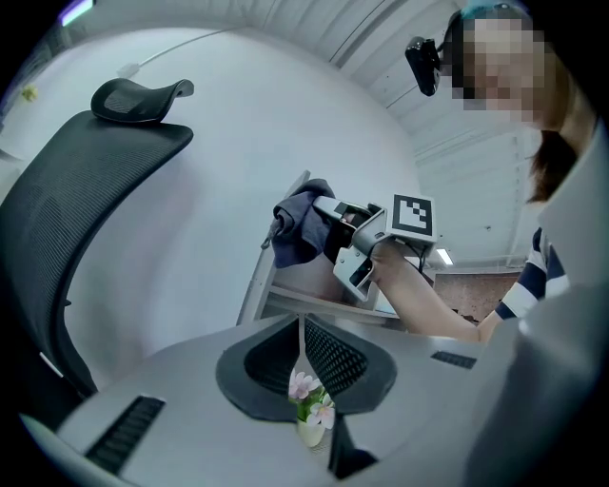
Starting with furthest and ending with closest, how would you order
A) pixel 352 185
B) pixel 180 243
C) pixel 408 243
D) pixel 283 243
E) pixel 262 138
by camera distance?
pixel 352 185, pixel 262 138, pixel 180 243, pixel 283 243, pixel 408 243

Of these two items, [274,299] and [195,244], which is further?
[274,299]

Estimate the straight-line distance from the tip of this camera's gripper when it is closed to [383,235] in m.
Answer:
0.119

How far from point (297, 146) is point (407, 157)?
1.123 metres

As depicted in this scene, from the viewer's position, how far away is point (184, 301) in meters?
0.281

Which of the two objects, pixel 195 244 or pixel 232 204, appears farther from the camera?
pixel 232 204

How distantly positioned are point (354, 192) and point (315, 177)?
193mm

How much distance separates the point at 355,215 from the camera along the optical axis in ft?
0.656

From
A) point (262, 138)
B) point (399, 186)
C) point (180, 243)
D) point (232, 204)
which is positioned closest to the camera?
point (180, 243)

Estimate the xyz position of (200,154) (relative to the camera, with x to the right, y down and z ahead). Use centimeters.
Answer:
(-29.5, -25.7, 32.4)

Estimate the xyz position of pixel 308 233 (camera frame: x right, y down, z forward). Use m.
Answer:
(0.010, -0.016, 0.231)

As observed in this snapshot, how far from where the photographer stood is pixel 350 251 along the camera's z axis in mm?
191

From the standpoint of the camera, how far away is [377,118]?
2.737 ft

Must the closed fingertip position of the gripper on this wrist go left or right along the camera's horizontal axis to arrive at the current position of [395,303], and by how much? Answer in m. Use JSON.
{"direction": "right", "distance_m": 0.121}

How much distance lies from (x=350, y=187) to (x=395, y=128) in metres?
1.127

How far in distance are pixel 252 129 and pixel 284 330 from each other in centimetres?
56.7

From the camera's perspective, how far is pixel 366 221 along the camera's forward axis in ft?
0.562

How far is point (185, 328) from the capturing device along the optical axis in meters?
0.270

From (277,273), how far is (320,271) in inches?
5.53

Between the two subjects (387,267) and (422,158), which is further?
(422,158)

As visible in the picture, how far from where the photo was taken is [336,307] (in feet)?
0.986

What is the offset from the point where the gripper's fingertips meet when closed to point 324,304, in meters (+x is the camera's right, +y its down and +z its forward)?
(0.040, 0.078, 0.181)

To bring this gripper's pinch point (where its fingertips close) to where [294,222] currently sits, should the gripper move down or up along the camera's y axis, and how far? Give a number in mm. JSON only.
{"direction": "up", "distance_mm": 87}

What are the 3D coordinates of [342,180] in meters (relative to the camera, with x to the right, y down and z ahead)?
(0.161, -0.258, 0.547)

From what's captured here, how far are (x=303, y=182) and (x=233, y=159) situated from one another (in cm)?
24.7

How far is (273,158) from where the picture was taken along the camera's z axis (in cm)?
42.4

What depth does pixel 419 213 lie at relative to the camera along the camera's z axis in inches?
5.83
